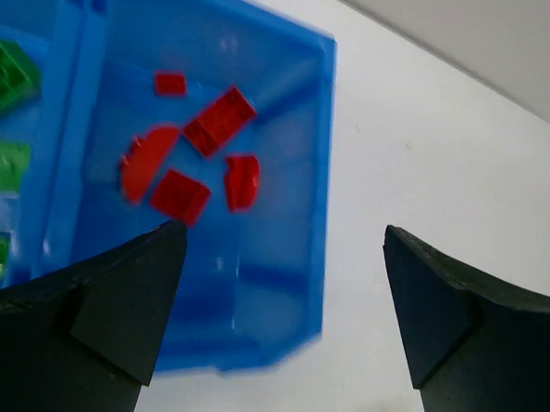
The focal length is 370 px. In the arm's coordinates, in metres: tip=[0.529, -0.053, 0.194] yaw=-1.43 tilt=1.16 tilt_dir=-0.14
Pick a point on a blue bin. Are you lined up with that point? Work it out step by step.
Blue bin: pixel (248, 302)
Going straight down, the gripper lands at: (174, 247)
Error right in the picture: about 0.056 m
Error up in the picture: about -0.042 m
Picture right, in the arm's axes = (cos(yaw), sin(yaw)) = (cos(-1.43), sin(-1.43)) = (0.140, -0.990)
Picture up, in the arm's axes = (-sin(yaw), cos(yaw)) = (0.990, 0.140)
Move = error right * picture right + error up * picture up = 0.056 * (0.140, -0.990) + (-0.042) * (0.990, 0.140) = (-0.034, -0.061) m
New position = tip + move = (0.529, -0.053) + (-0.034, -0.061) = (0.495, -0.114) m
Length of the move = sqrt((-0.034)^2 + (-0.061)^2) = 0.070 m
Lined up (within 0.02 m)? 0.070 >= 0.02, so no
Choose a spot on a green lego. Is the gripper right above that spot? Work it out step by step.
Green lego: pixel (15, 155)
Going straight down, the gripper lands at: (174, 247)
Error right in the picture: about -0.109 m
Error up in the picture: about 0.054 m
Picture right, in the arm's axes = (cos(yaw), sin(yaw)) = (cos(-1.43), sin(-1.43)) = (0.140, -0.990)
Picture up, in the arm's axes = (-sin(yaw), cos(yaw)) = (0.990, 0.140)
Move = error right * picture right + error up * picture up = -0.109 * (0.140, -0.990) + 0.054 * (0.990, 0.140) = (0.038, 0.115) m
New position = tip + move = (0.529, -0.053) + (0.038, 0.115) = (0.567, 0.062) m
Length of the move = sqrt(0.038^2 + 0.115^2) = 0.121 m
Lined up (within 0.02 m)? 0.121 >= 0.02, so no
